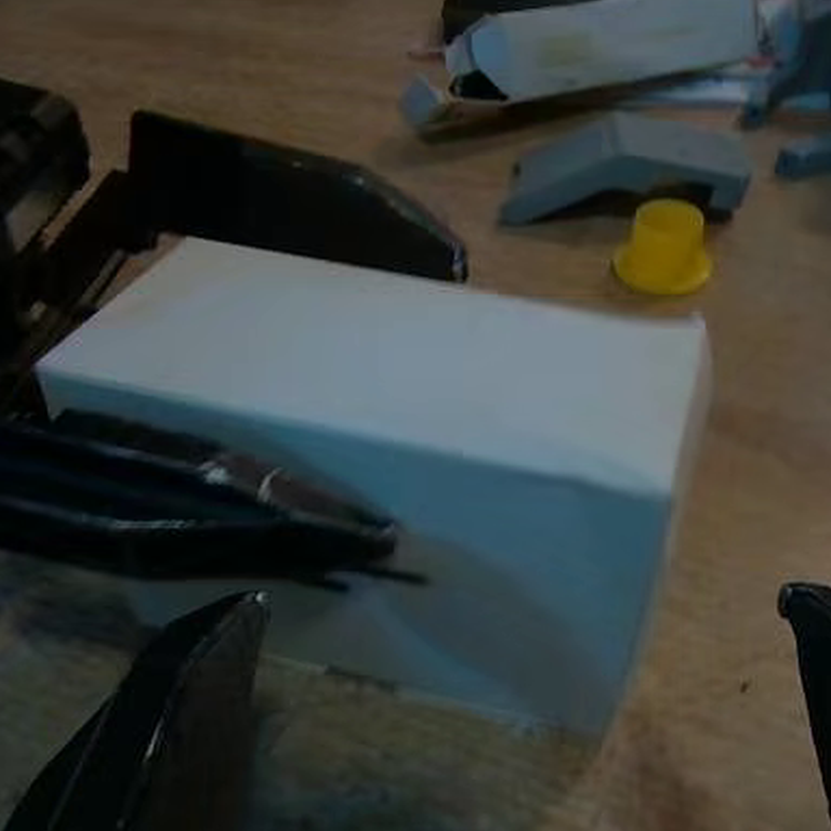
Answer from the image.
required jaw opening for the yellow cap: 1.0 in.
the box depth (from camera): 4.8 in.
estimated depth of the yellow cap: 9.9 in.
